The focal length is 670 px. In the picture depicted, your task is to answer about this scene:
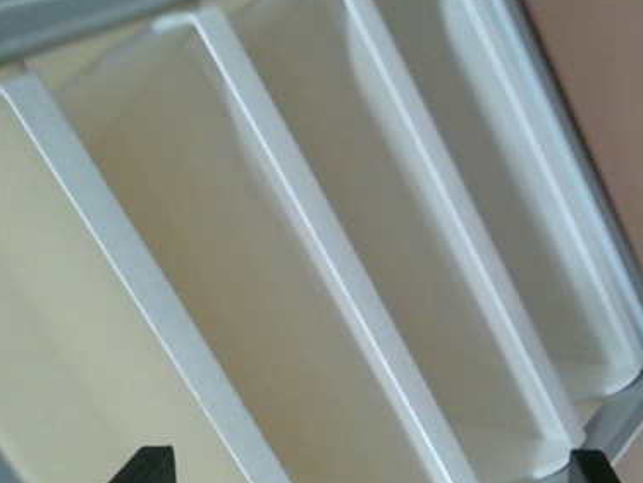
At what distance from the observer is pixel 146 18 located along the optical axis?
9.44 inches

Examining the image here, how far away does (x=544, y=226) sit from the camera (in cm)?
35.1

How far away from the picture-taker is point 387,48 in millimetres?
288

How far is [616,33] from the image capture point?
286mm

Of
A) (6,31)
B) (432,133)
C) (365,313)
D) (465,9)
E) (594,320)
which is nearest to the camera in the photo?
(6,31)

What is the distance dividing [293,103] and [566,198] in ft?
0.484

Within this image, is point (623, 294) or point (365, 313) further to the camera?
point (623, 294)

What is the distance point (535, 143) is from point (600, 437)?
153 millimetres

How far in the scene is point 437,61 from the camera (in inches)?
13.05

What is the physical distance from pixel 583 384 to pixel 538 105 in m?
0.158

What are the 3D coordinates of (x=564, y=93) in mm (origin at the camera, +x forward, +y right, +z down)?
(324, 123, -75)

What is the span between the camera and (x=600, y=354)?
0.359 meters

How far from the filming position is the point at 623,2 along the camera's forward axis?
0.906 ft

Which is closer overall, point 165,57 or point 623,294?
point 165,57

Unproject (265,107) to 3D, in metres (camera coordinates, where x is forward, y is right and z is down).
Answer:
(0.250, -0.020, -0.050)

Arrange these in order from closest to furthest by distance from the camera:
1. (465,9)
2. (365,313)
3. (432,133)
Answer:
(365,313) → (432,133) → (465,9)

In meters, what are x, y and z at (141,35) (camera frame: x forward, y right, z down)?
(0.243, -0.062, -0.072)

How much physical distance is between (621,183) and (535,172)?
0.044 metres

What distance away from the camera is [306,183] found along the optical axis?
0.835ft

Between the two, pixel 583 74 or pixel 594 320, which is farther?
pixel 594 320

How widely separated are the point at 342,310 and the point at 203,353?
6.2 centimetres

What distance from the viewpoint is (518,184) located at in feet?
1.149

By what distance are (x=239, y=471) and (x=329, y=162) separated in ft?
0.555
